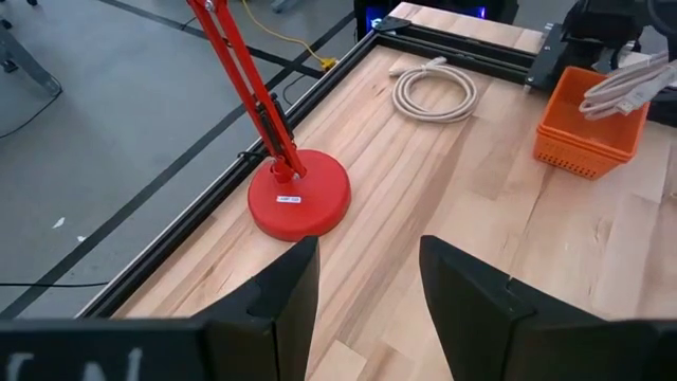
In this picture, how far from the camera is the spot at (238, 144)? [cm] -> 183.8 centimetres
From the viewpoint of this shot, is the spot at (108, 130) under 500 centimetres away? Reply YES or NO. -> YES
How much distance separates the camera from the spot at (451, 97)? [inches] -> 24.1 inches
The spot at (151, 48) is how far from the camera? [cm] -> 249.2 centimetres
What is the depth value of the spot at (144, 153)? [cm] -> 184.7 centimetres
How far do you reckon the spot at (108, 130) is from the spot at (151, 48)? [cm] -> 86.7 centimetres
